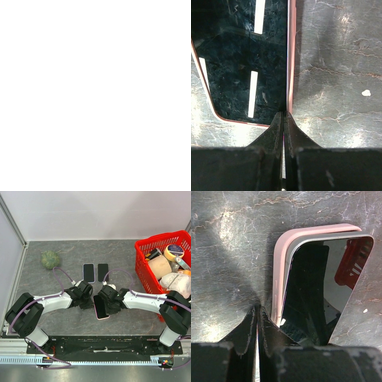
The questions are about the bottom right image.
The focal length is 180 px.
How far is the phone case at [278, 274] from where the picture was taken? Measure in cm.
13.4
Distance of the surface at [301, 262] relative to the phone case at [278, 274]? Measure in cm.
1.9
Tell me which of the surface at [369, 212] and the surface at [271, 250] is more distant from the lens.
surface at [369, 212]
